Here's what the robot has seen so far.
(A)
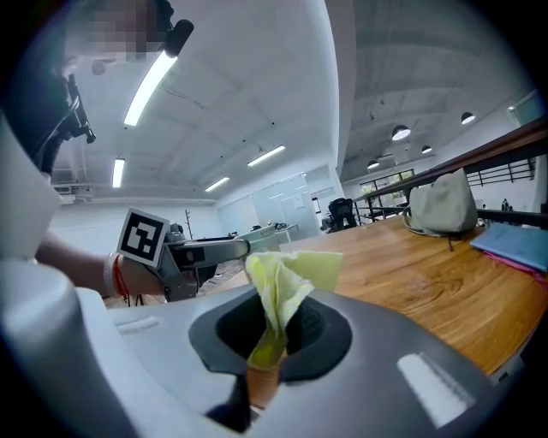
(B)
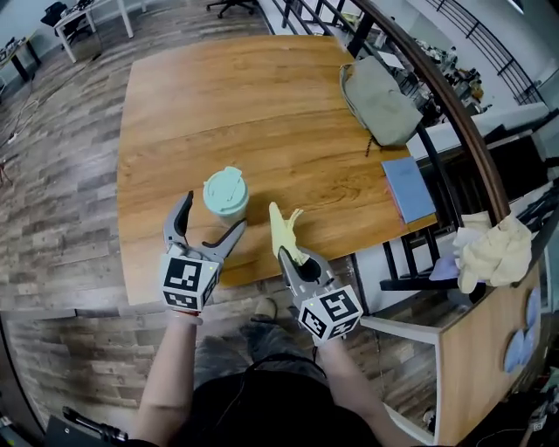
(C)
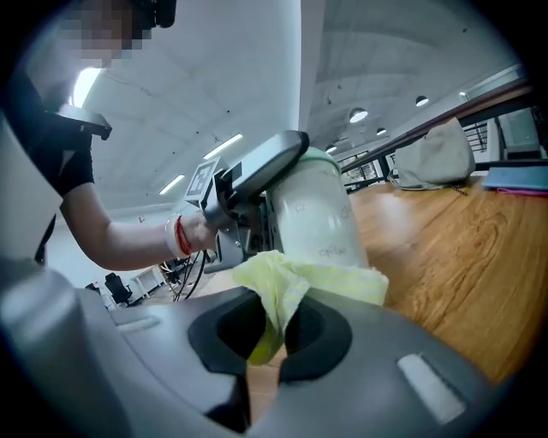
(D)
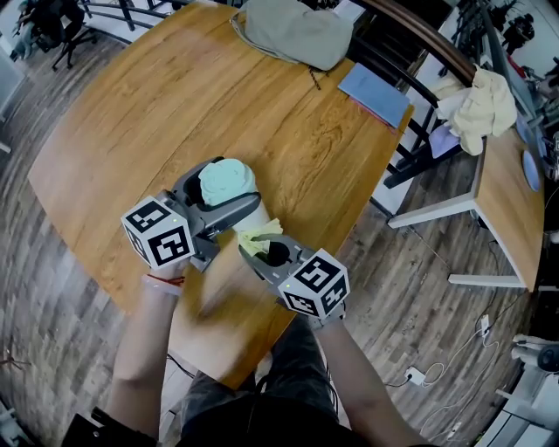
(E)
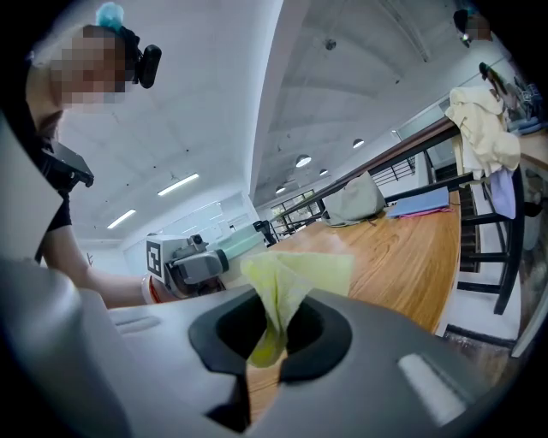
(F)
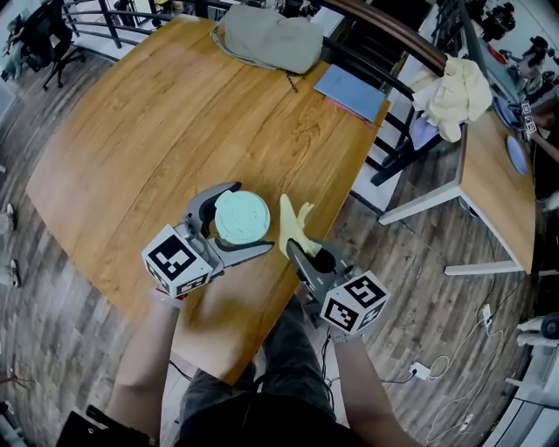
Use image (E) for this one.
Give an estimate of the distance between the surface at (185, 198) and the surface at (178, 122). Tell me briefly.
They're about 2.50 m apart.
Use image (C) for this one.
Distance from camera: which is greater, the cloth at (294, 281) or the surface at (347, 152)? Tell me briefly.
The surface at (347, 152) is farther.
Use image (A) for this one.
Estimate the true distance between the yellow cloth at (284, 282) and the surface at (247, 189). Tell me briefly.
Around 5.24 m.
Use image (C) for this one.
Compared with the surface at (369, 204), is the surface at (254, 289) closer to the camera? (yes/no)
yes
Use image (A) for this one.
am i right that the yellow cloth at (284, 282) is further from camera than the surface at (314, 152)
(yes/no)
no
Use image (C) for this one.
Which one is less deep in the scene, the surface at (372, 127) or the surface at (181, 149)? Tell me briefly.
The surface at (181, 149) sits closer.
